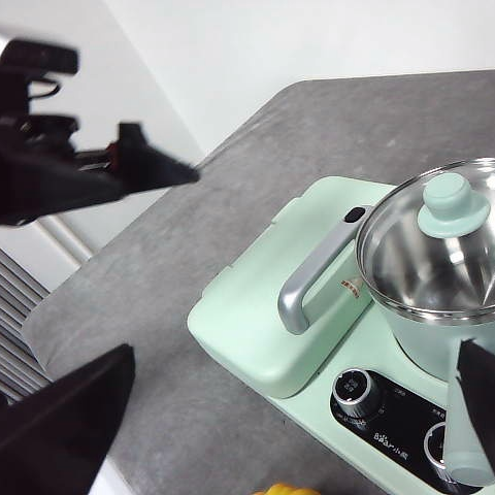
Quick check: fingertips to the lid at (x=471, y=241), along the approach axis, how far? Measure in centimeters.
about 19.1 centimeters
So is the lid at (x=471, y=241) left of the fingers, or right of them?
right
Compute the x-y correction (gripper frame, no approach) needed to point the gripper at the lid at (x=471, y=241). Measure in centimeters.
right by 11.8 centimeters, down by 3.9 centimeters
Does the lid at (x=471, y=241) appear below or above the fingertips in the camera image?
above
